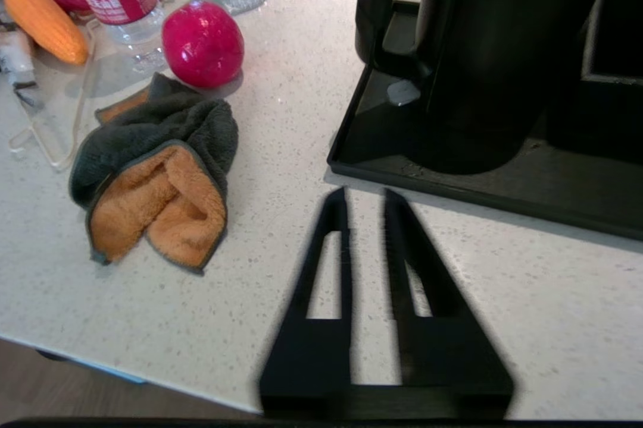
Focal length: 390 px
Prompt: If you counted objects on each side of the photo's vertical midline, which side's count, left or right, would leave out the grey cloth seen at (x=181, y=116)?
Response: right

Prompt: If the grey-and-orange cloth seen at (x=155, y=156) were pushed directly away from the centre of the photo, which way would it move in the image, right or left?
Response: left

